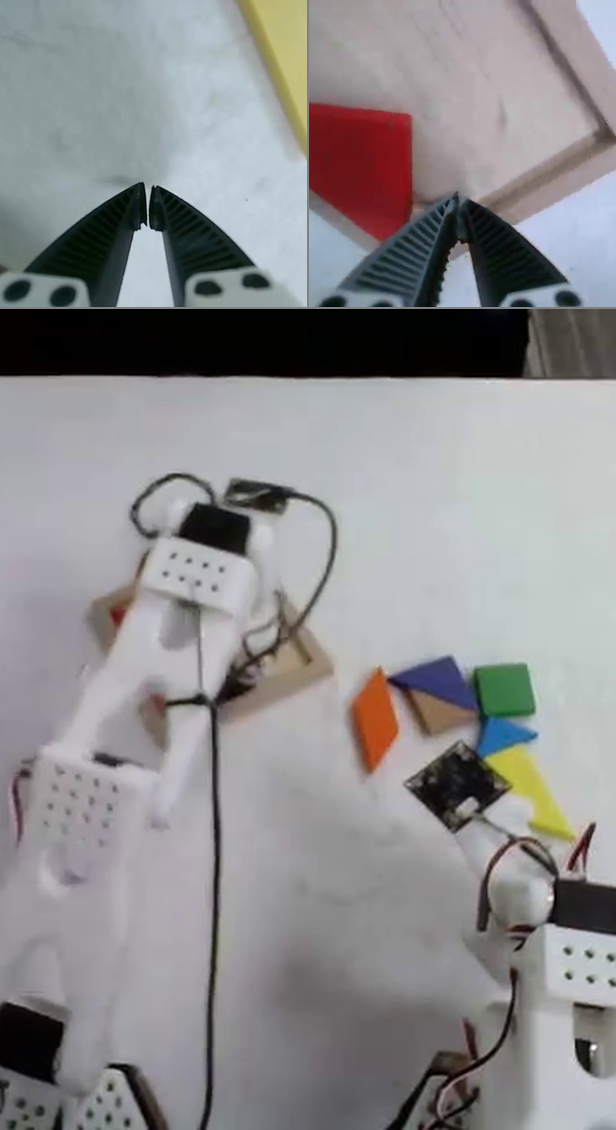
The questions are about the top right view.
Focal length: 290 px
Quick one: the surface at column 556, row 32 or the red triangle at column 340, row 159, which is farther out from the camera?
A. the surface at column 556, row 32
B. the red triangle at column 340, row 159
B
Quick one: the surface at column 445, row 290 or the surface at column 523, row 202, which is farther out from the camera?
A. the surface at column 523, row 202
B. the surface at column 445, row 290
B
Quick one: the surface at column 320, row 14 or the surface at column 355, row 240, which is farther out from the camera?
A. the surface at column 355, row 240
B. the surface at column 320, row 14
A
Guess how far the surface at column 388, row 247 is from the lens.
A. 0.136m
B. 0.095m
B
